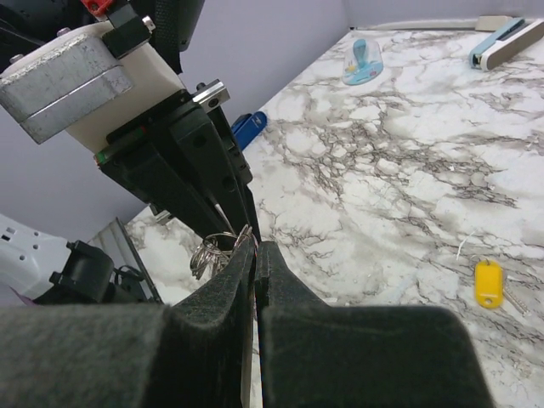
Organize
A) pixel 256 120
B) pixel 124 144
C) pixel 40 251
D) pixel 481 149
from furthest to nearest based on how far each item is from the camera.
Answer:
pixel 256 120, pixel 481 149, pixel 40 251, pixel 124 144

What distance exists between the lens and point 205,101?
0.181 metres

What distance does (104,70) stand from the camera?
120mm

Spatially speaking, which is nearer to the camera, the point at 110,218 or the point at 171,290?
the point at 171,290

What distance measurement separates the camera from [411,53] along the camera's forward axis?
632 millimetres

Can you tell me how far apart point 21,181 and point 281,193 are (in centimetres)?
47.8

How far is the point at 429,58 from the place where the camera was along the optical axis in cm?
59.9

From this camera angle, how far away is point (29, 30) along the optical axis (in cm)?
19.3

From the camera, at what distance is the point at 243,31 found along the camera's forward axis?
2.350 feet

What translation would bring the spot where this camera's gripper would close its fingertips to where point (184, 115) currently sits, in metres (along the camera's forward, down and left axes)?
(0.022, -0.065, 0.039)

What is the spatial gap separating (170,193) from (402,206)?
0.323m

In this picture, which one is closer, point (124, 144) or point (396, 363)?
point (396, 363)

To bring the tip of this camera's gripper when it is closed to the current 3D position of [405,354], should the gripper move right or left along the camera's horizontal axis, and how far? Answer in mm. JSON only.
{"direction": "right", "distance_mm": 19}

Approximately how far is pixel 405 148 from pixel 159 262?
1.414 feet

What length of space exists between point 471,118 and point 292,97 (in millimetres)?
371

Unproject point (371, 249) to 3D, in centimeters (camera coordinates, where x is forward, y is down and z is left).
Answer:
(40.0, 5.2, -11.7)

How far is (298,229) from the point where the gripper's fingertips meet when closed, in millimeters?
327

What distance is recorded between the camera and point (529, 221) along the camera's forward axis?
33.9 cm

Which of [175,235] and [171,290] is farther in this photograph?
[175,235]

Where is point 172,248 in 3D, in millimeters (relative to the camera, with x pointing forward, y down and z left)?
(571, 73, 172)

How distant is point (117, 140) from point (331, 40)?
0.815 metres

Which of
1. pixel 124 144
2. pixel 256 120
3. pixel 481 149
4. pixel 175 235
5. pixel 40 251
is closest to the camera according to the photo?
pixel 124 144

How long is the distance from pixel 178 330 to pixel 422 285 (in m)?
0.360

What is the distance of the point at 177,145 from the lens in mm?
181

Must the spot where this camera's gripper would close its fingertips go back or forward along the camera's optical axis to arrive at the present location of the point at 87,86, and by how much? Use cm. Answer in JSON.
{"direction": "back", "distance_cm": 2.9}

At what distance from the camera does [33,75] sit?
0.114 meters

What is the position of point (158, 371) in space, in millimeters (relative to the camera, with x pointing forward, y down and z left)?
(30, 15, 11)
